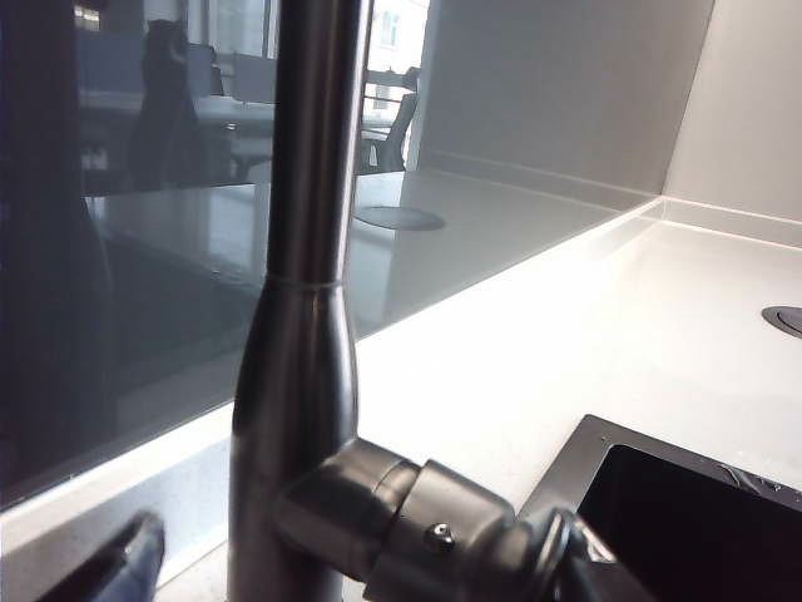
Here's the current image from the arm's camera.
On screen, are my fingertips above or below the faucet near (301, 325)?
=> below
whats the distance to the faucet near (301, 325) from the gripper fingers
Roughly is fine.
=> 0.08 m
